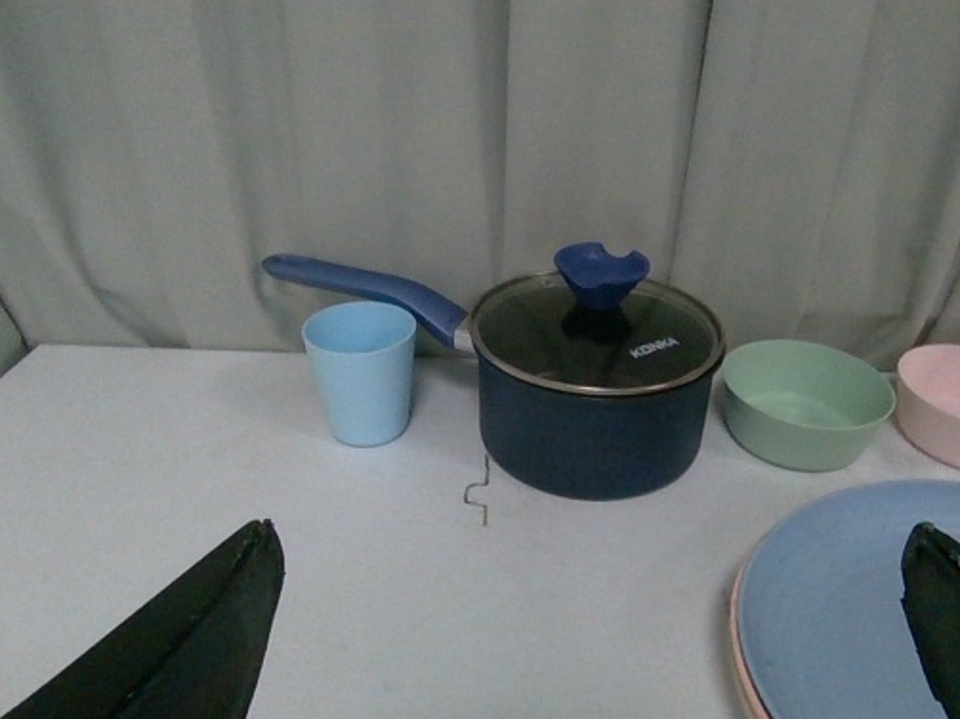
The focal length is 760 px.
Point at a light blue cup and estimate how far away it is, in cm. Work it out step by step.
Pixel: (361, 374)
Endpoints: (358, 302), (358, 445)
Size in the image = 445 − 302 = 143 px
Real size ≈ 10.3 cm
Distance from the camera = focal length × real size / size in the image = 760 × 10.3 / 143 = 54.7 cm
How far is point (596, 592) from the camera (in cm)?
43.0
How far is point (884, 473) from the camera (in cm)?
53.3
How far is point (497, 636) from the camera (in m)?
0.402
